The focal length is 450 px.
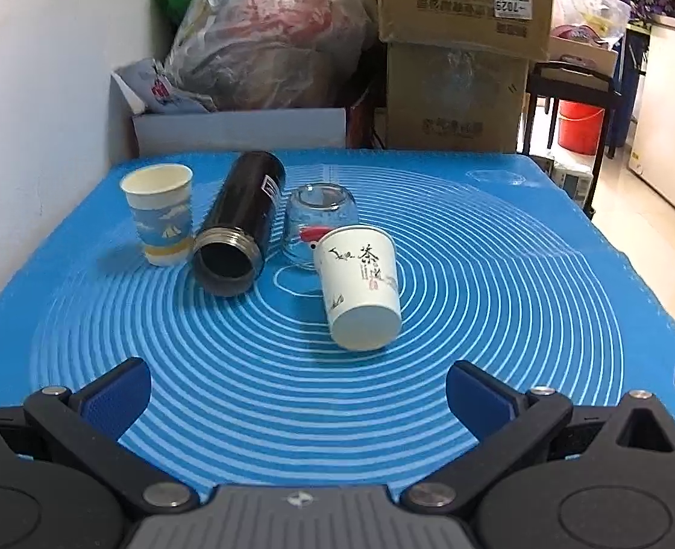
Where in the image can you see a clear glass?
[319, 221]

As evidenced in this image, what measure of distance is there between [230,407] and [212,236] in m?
0.145

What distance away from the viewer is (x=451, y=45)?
0.594 metres

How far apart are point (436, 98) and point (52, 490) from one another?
2.551 ft

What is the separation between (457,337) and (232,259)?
0.200 meters

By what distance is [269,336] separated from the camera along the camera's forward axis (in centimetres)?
35.6

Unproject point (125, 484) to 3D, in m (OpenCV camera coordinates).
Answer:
(-0.033, 0.034, 0.060)

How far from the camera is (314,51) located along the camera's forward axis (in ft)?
2.291

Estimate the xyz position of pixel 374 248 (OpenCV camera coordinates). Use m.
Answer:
(0.029, -0.020, 0.349)

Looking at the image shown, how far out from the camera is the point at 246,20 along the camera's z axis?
67.9cm

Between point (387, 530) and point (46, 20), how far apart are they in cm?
65.3

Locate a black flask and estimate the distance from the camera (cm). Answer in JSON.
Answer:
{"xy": [241, 222], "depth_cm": 38.6}

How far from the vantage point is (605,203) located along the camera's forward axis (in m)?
1.679

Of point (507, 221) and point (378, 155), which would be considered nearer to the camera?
point (507, 221)

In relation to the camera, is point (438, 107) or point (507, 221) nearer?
point (507, 221)

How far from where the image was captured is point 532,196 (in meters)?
0.579

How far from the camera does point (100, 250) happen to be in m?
0.458

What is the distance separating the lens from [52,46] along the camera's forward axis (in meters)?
0.459

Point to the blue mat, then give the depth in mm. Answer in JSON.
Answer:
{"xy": [511, 285], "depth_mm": 415}

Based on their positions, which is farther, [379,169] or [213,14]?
[213,14]
